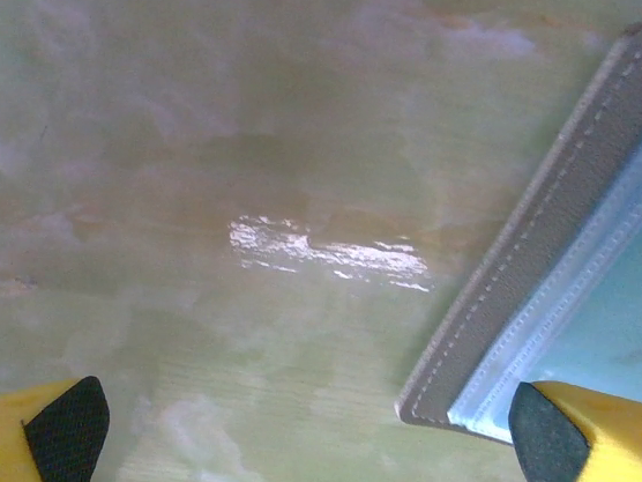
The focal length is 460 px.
Input: The point at (146, 241) and the point at (39, 154): distance, in mm?
Output: ~29 mm
Input: Is the point at (195, 480) more in the foreground than the point at (236, 210)?
Output: No
Input: The point at (2, 41) to the point at (195, 480), how far, in mm?
Output: ~132 mm
Input: Judging from the image, how far is the point at (289, 153) from the point at (236, 210), in mm?
Output: ~18 mm
Input: How far away does the point at (39, 154) sit from the point where this was shot, in mm?
Output: ~95 mm
Input: What's the distance from my viewpoint to the point at (146, 241), in mm?
Output: ~105 mm
